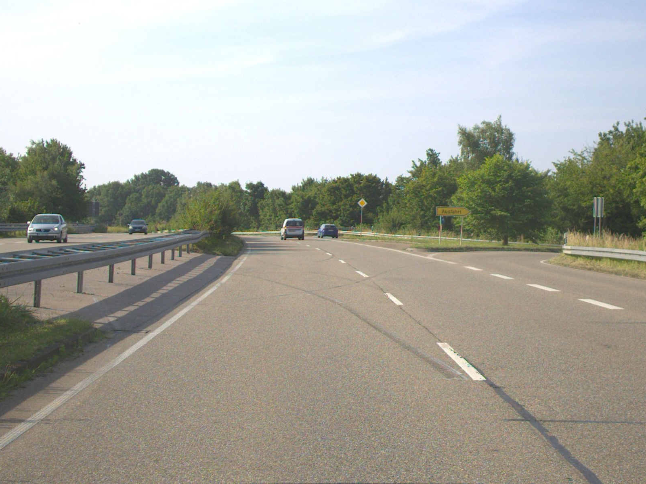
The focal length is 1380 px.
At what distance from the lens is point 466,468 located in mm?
8490

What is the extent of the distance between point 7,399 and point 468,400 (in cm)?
383

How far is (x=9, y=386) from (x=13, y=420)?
59.7 inches

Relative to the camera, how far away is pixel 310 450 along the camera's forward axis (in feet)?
29.9

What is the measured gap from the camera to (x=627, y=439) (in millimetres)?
9608

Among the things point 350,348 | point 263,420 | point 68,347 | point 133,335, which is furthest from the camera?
point 133,335

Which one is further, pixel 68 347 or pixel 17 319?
pixel 17 319

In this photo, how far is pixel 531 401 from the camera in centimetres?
1145

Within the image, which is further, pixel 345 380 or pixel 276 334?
pixel 276 334

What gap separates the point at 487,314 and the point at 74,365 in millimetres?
9459

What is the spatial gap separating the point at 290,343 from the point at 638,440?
25.4 ft

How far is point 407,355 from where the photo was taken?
1536 cm

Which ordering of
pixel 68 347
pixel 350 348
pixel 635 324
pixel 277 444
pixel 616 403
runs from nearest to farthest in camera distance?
1. pixel 277 444
2. pixel 616 403
3. pixel 68 347
4. pixel 350 348
5. pixel 635 324

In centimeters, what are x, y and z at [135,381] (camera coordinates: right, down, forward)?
(-174, 128, 1284)

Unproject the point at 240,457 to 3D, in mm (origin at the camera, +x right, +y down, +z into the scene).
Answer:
(-526, 1363, 8807)

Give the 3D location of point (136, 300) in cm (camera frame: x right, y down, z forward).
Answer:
(-322, 101, 2395)

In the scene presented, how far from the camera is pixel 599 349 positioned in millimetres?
16104

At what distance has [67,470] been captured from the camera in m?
8.48

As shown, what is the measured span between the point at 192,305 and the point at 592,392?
12.6 metres

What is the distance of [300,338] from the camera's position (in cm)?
1756

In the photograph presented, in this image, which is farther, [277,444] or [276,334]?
[276,334]

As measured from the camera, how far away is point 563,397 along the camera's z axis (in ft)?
39.0

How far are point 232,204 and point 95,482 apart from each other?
63.1 meters
